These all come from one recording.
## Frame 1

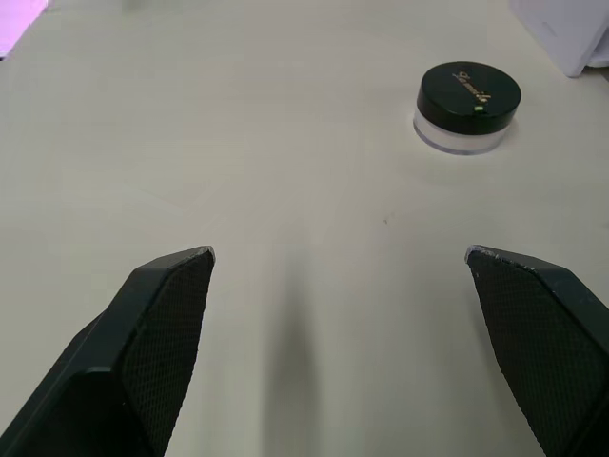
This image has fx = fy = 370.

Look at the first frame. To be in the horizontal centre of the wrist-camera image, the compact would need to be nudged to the left.
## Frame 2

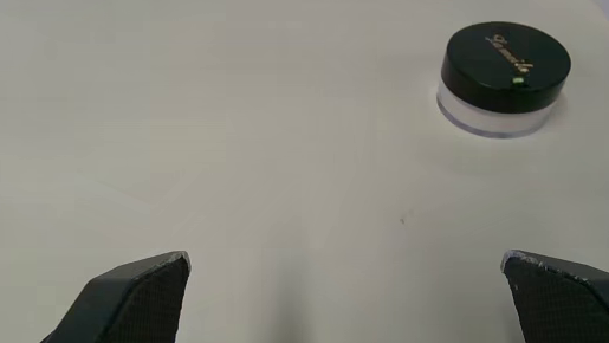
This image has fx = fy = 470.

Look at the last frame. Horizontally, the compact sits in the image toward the right.
